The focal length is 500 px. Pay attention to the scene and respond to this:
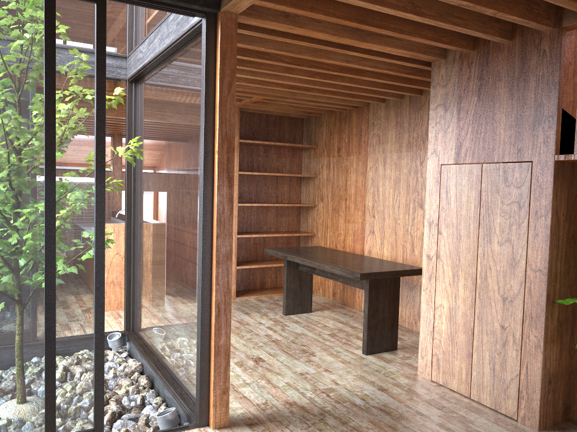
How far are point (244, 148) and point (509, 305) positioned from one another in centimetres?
410

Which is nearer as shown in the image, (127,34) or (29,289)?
(29,289)

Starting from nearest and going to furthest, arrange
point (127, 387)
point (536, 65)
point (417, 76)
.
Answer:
point (536, 65), point (127, 387), point (417, 76)

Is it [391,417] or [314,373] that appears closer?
[391,417]

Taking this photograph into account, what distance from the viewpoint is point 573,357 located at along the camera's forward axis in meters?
3.02

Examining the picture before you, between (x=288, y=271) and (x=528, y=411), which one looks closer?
(x=528, y=411)

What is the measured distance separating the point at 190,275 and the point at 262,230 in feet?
11.3

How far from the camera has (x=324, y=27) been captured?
9.77 feet

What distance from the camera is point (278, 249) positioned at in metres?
5.25

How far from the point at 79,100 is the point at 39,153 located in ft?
1.06

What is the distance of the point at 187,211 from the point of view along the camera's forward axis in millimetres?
3187

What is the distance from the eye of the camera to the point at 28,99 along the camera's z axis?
2.27 metres

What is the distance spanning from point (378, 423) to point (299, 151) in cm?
439

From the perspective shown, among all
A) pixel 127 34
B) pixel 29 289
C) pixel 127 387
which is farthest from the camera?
pixel 127 34

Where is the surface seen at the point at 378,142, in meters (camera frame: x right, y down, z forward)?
(0.88, -0.83, 5.41)

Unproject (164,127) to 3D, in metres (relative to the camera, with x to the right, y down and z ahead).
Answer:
(-0.97, -0.67, 3.65)

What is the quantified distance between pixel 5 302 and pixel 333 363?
243cm

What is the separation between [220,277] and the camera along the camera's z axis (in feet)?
9.04

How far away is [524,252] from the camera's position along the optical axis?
295 centimetres

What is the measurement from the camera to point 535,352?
290cm

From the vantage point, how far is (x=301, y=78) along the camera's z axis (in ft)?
14.6

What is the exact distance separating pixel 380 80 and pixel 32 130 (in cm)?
282

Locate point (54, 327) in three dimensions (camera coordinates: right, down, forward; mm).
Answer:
(-1147, 514, 2369)
